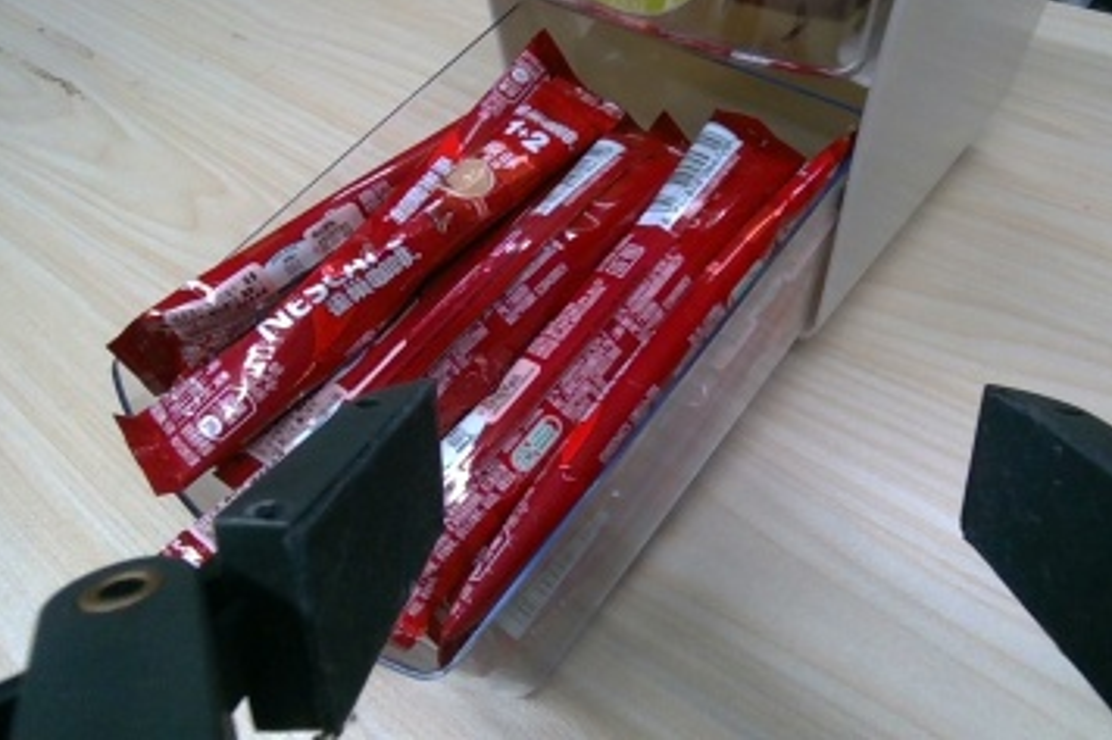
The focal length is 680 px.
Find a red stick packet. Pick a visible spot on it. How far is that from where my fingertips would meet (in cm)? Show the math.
Where the fingertips would meet: pixel (689, 417), depth ≈ 11.2 cm
Red stick packet: pixel (226, 401), depth ≈ 14.8 cm
Forward = object depth - fingertip depth = 14.8 - 11.2 = 3.6 cm
Right of the fingertips ≈ -9.9 cm
Down from the fingertips ≈ -0.1 cm
Distance = √(forward² + right² + down²) = √(3.6² + (-9.9)² + (-0.1)²) = 10.5 cm
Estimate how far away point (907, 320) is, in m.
0.236
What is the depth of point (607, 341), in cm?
15.0
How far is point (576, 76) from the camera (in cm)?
21.2
